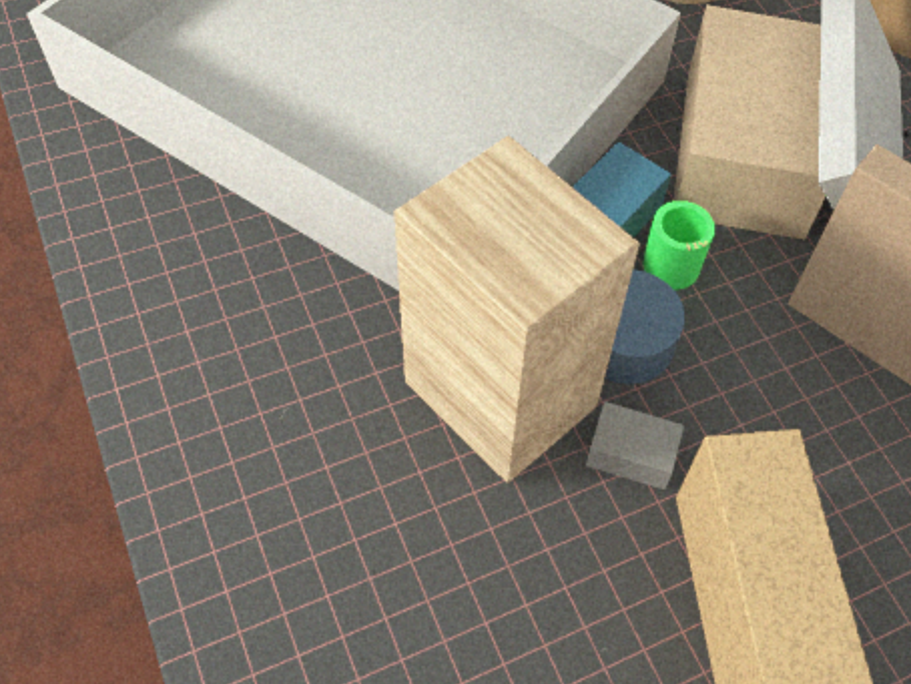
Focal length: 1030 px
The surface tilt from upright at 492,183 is 90 deg.
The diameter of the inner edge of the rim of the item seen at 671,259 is 2.4 centimetres.
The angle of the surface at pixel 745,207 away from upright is 0 deg.
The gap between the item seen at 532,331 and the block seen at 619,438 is 0.6 centimetres.
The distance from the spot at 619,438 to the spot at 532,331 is 12.2 centimetres.
